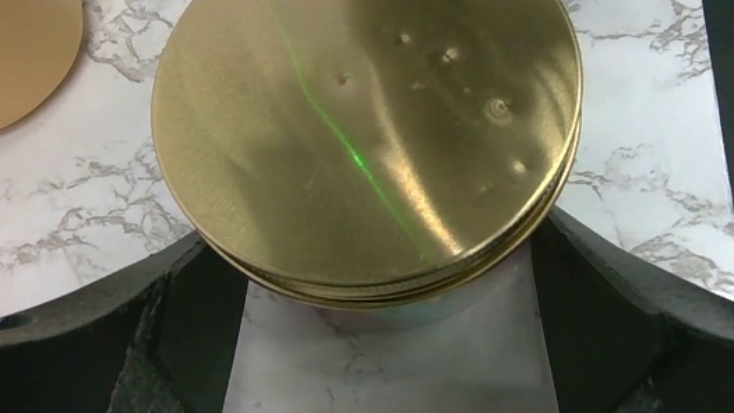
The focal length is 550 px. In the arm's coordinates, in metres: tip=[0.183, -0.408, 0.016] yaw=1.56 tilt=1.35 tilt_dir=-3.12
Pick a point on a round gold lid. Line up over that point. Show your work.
Round gold lid: pixel (370, 87)
Where the gripper would land: (392, 219)
Gap right in the picture ≈ 0.006 m, after correcting for the viewing angle (in raw pixels, the point is left of the landing spot)
Gap up in the picture ≈ 0.005 m
Picture right, in the arm's axes = (cos(yaw), sin(yaw)) = (cos(1.56), sin(1.56)) = (0.011, 1.000)
Picture up, in the arm's axes = (-sin(yaw), cos(yaw)) = (-1.000, 0.011)
Move = gap right × picture right + gap up × picture up = 0.006 × (0.011, 1.000) + 0.005 × (-1.000, 0.011) = (-0.005, 0.006) m
New position = tip + move = (0.183, -0.408) + (-0.005, 0.006) = (0.178, -0.402) m
Distance to move = √((-0.005)² + 0.006²) = 0.008 m
Already lined up (within 0.02 m)? 0.008 < 0.02, so yes
